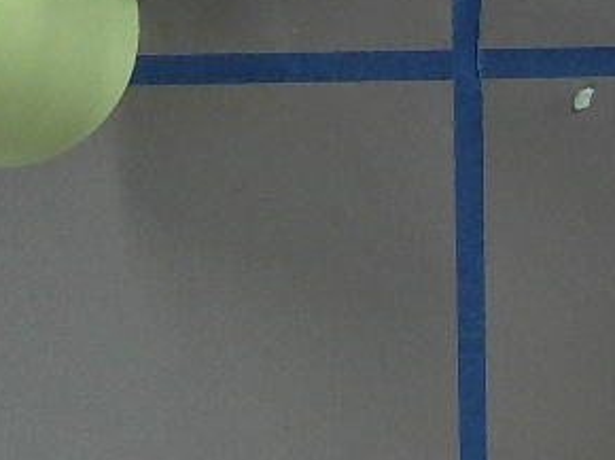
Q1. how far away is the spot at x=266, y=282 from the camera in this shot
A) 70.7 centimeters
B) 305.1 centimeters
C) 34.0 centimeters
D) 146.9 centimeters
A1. C

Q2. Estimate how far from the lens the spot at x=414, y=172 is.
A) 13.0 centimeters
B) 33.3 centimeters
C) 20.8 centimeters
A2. B

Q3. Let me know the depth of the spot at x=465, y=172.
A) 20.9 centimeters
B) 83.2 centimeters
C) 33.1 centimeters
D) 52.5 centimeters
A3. C

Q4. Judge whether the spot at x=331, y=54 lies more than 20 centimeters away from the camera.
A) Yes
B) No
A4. A

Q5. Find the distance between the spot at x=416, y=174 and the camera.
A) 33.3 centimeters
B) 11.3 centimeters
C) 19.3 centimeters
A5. A

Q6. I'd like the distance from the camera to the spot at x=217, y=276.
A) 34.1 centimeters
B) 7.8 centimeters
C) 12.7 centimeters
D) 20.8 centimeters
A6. A

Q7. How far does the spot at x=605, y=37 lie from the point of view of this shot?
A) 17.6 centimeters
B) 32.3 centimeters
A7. B

